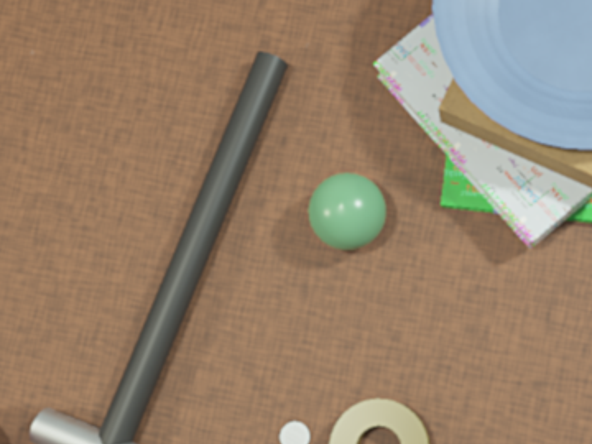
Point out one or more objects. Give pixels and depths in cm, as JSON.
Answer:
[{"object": "ball", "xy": [347, 211], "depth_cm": 73.2}, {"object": "hammer", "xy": [168, 309], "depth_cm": 77.0}]

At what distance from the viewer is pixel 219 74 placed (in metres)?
0.826

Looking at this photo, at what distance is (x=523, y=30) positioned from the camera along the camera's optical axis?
714 mm

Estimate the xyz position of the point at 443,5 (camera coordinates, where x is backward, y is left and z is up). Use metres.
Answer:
(-0.713, -0.097, 0.141)

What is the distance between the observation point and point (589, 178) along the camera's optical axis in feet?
2.298

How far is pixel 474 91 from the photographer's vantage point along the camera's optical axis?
0.697 metres

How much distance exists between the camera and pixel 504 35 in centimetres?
71.5

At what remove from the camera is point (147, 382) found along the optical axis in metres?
0.765

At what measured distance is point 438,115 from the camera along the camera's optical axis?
0.751 metres

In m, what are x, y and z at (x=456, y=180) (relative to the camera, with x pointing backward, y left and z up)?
(-0.767, -0.114, 0.030)

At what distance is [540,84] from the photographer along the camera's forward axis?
703 mm
